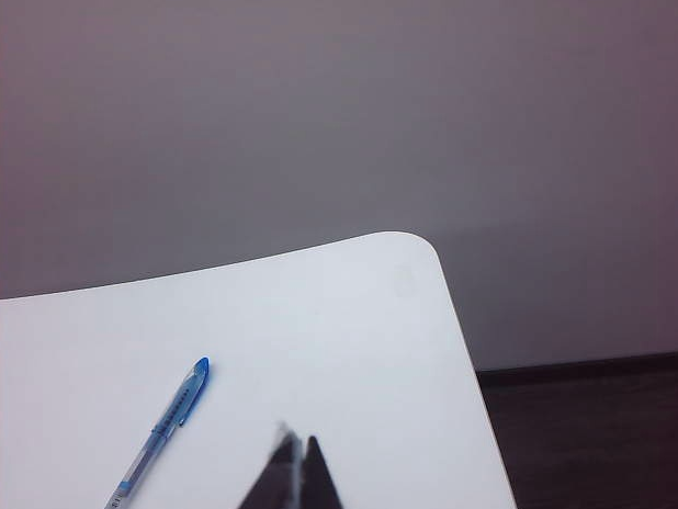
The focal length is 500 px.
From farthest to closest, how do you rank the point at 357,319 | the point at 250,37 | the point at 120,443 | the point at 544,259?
the point at 544,259
the point at 250,37
the point at 357,319
the point at 120,443

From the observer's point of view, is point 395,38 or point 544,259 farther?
point 544,259

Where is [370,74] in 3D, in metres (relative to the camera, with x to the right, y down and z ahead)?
(0.045, -0.258, 0.713)

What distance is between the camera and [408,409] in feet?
1.081

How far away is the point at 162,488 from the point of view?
1.019 feet

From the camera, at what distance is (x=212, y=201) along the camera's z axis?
0.837 meters

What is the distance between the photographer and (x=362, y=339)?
386 millimetres

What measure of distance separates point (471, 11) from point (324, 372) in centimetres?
54.2

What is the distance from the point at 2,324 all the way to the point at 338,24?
20.69 inches

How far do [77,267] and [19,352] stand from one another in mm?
530

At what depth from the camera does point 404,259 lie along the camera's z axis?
45.8 centimetres

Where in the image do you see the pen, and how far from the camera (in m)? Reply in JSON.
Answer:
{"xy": [160, 433], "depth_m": 0.341}

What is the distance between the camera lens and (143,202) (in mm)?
836

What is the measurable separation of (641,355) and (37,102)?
1.255m

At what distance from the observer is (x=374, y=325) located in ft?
1.303

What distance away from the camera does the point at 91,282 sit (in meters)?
0.942

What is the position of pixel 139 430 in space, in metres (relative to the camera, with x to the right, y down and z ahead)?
(-0.137, 0.122, 0.349)

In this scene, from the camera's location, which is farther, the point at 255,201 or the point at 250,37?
the point at 255,201
